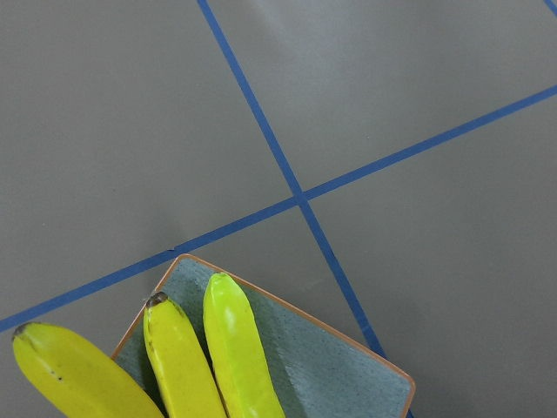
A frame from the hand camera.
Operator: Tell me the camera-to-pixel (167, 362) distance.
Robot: About 0.285 metres.
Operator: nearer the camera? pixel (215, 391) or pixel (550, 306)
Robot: Pixel (215, 391).
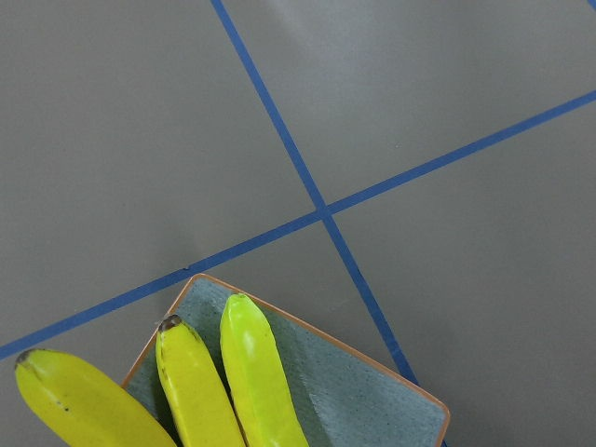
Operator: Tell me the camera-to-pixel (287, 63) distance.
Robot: About 0.453 metres.
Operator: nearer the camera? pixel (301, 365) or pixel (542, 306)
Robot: Pixel (301, 365).
